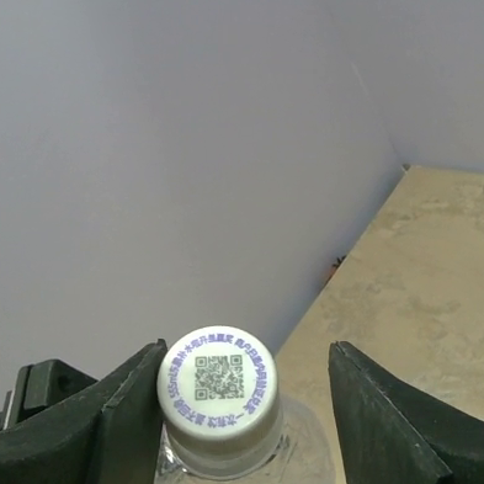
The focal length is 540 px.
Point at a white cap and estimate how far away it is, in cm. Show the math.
Pixel: (216, 378)
Edge pixels: (210, 326), (228, 478)
Apparent span = √((228 - 210)² + (478 - 326)²) = 153 px
True span ≈ 3.6 cm
Distance = focal length × true span / apparent span = 540 × 3.6 / 153 = 12.7 cm
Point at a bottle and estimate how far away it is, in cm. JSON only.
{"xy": [245, 464], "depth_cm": 12.6}
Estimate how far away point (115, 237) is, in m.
0.62
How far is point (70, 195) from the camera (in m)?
0.58
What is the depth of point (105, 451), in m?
0.08
